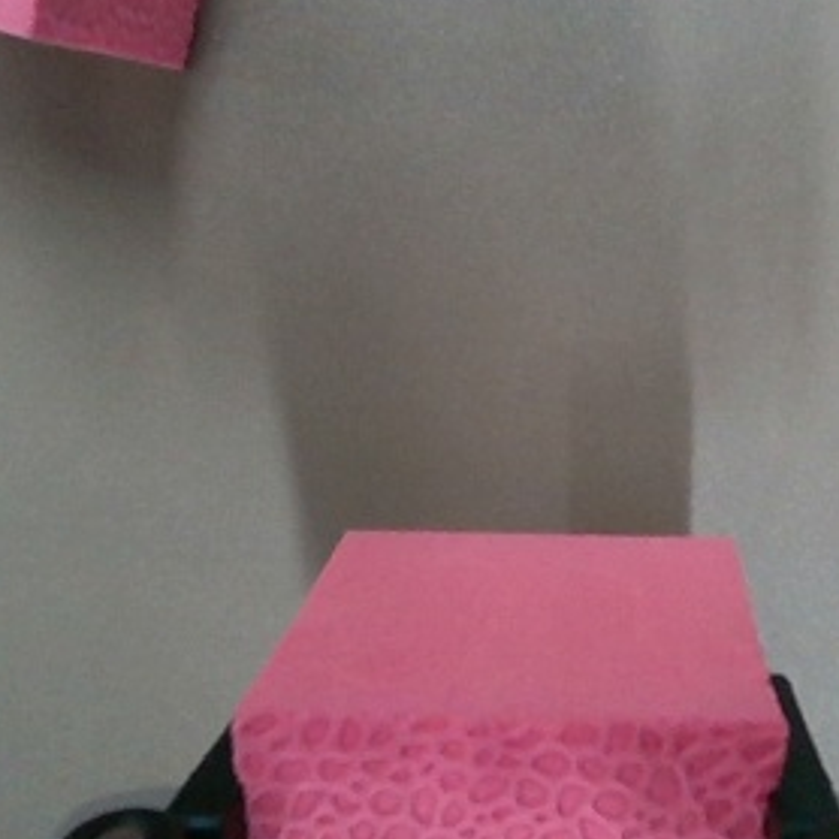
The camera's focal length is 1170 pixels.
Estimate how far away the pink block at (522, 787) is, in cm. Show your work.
Physical size ≈ 5.5 cm
Endpoints: (245, 787), (771, 787)
Size in pixels = 771 - 245 = 526 px
Distance from the camera = focal length · physical size / size in pixels = 1170 · 5.5 / 526 = 12.2 cm
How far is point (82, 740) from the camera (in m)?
0.210
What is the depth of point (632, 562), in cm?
16.5
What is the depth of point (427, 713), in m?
0.122
